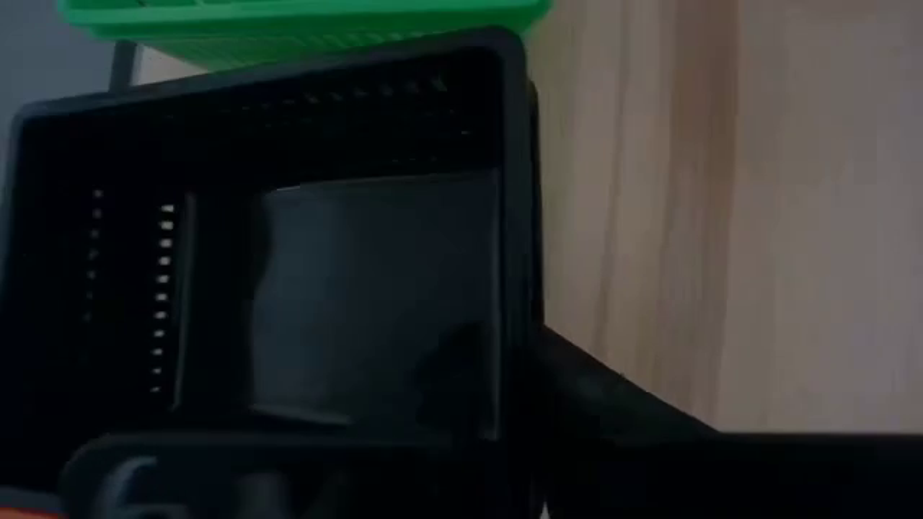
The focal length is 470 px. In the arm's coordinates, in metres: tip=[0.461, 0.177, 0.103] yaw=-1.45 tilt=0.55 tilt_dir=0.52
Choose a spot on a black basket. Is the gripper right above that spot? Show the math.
Black basket: pixel (178, 173)
Spot straight below the gripper: (542, 343)
Offset right in the image ≈ -0.158 m
Offset up in the image ≈ 0.077 m
Image right, in the arm's axes = (cos(yaw), sin(yaw)) = (cos(-1.45), sin(-1.45)) = (0.121, -0.993)
Image up, in the arm's axes = (-sin(yaw), cos(yaw)) = (0.993, 0.121)
Move = offset right × image right + offset up × image up = -0.158 × (0.121, -0.993) + 0.077 × (0.993, 0.121) = (0.057, 0.166) m
New position = tip + move = (0.461, 0.177) + (0.057, 0.166) = (0.518, 0.343) m
Length of the move = √(0.057² + 0.166²) = 0.176 m
Lined up (within 0.02 m)? 0.176 ≥ 0.02, so no
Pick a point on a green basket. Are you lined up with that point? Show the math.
Green basket: pixel (219, 33)
Spot straight below the gripper: (542, 343)
Offset right in the image ≈ -0.110 m
Offset up in the image ≈ 0.115 m
Image right, in the arm's axes = (cos(yaw), sin(yaw)) = (cos(-1.45), sin(-1.45)) = (0.121, -0.993)
Image up, in the arm's axes = (-sin(yaw), cos(yaw)) = (0.993, 0.121)
Move = offset right × image right + offset up × image up = -0.110 × (0.121, -0.993) + 0.115 × (0.993, 0.121) = (0.101, 0.123) m
New position = tip + move = (0.461, 0.177) + (0.101, 0.123) = (0.562, 0.300) m
Length of the move = √(0.101² + 0.123²) = 0.159 m
Lined up (within 0.02 m)? 0.159 ≥ 0.02, so no
